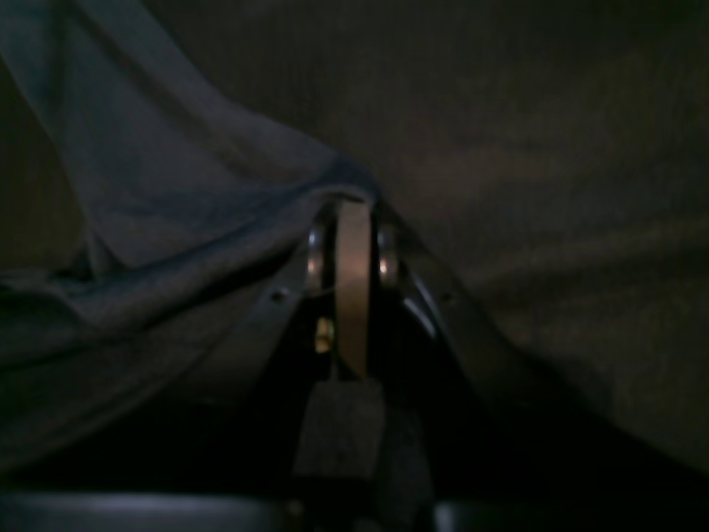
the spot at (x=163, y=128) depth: 0.207 m
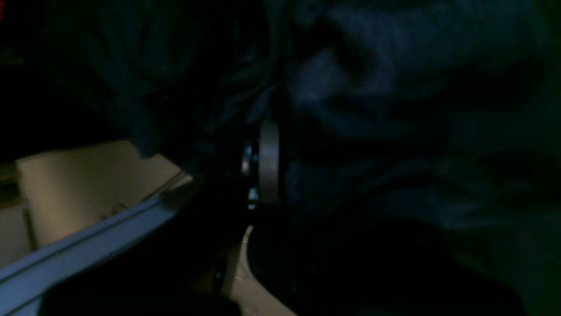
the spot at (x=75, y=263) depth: 0.213 m
